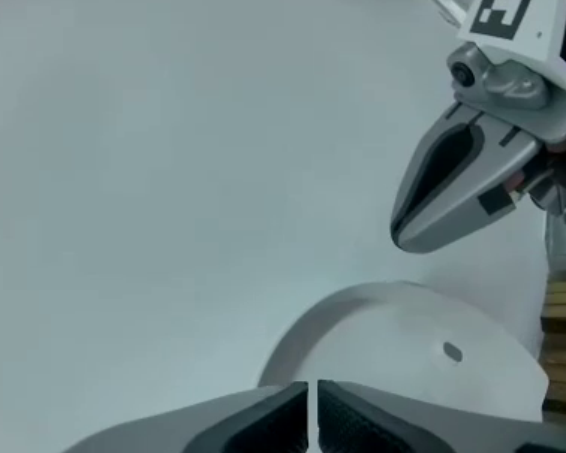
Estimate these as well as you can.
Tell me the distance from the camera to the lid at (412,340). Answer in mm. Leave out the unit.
214
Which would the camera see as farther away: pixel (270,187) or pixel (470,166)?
pixel (270,187)
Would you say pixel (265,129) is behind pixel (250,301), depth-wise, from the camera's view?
Yes
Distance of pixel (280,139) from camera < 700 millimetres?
Yes
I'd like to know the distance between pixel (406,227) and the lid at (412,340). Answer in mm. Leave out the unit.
174
